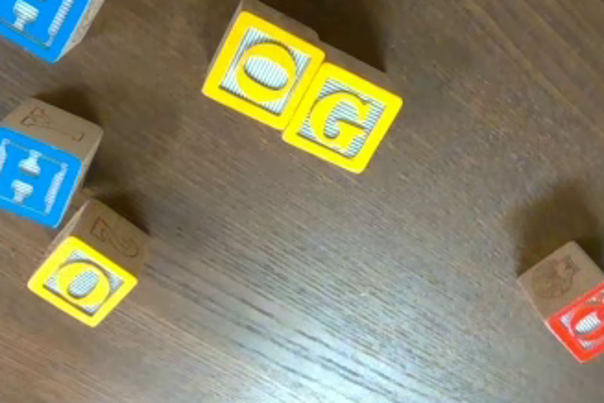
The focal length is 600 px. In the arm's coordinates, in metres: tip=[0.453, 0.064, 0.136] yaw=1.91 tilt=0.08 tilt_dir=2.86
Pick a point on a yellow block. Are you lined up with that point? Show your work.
Yellow block: pixel (348, 111)
Going straight down, the gripper lands at: (271, 134)
Error right in the picture ~ 0.025 m
Error up in the picture ~ 0.008 m
Picture right, in the arm's axes = (cos(yaw), sin(yaw)) = (cos(1.91), sin(1.91)) = (-0.333, 0.943)
Picture up, in the arm's axes = (-sin(yaw), cos(yaw)) = (-0.943, -0.333)
Move = error right * picture right + error up * picture up = 0.025 * (-0.333, 0.943) + 0.008 * (-0.943, -0.333) = (-0.016, 0.021) m
New position = tip + move = (0.453, 0.064) + (-0.016, 0.021) = (0.437, 0.085) m
Distance to move = sqrt((-0.016)**2 + 0.021**2) = 0.026 m
Lined up (within 0.02 m)? 0.026 >= 0.02, so no
